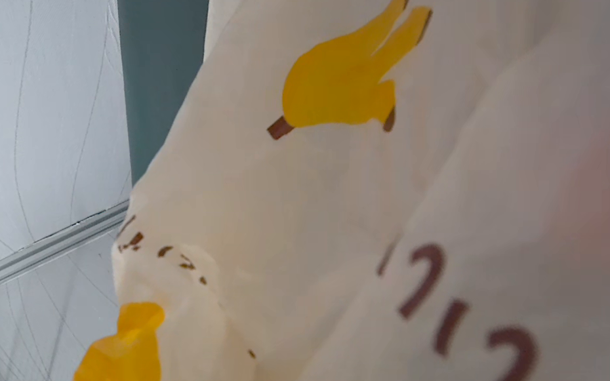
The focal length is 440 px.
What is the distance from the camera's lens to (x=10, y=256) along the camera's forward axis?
73.9cm

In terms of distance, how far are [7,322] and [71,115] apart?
1.295 feet

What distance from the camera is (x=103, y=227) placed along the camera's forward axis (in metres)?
0.845

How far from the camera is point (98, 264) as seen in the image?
812 millimetres

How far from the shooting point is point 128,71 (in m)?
0.604

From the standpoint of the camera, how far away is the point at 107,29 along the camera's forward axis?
578 millimetres

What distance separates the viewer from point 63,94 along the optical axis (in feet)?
1.946

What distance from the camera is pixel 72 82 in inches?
23.22

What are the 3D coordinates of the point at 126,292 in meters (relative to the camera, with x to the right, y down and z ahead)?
(-0.049, 0.026, 0.113)

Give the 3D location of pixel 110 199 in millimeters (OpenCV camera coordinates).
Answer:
(-401, 16, 849)

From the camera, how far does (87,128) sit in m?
0.674

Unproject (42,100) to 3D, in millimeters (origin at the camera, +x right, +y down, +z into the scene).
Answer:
(-370, -123, 571)

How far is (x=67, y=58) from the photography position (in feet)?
1.835
